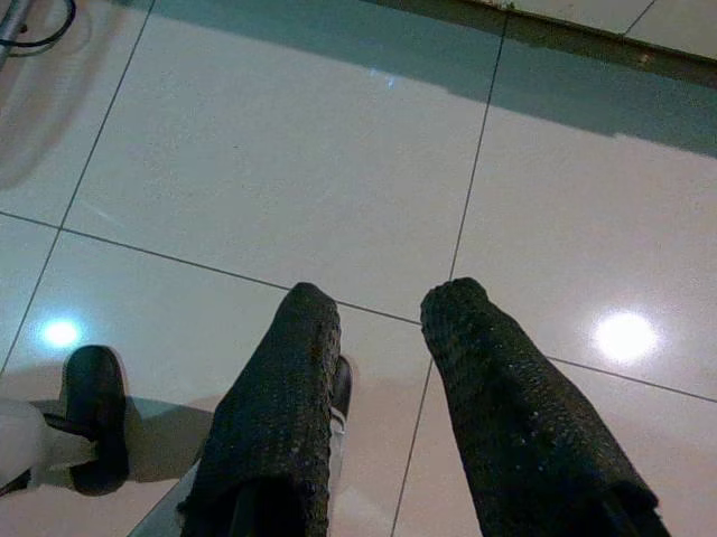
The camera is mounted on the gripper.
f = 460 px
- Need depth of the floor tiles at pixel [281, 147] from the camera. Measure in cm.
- Approx. 68.2 centimetres.
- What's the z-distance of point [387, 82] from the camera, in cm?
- Approx. 70.4 centimetres.
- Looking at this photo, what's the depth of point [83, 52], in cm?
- Approx. 69.9 centimetres.
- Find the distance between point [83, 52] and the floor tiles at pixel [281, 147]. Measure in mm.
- Approx. 349 millimetres.
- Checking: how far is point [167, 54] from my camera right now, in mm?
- Approx. 698 millimetres.
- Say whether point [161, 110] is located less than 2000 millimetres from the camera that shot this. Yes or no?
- Yes.
